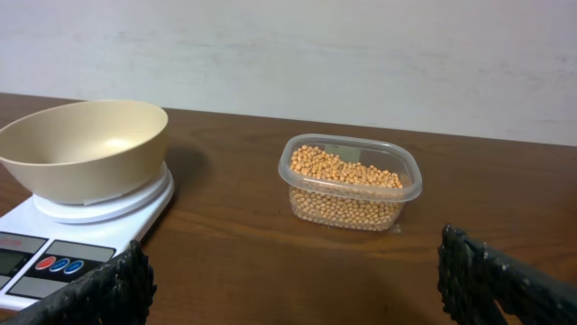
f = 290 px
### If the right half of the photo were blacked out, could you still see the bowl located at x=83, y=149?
yes

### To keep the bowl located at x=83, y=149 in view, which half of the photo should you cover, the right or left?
right

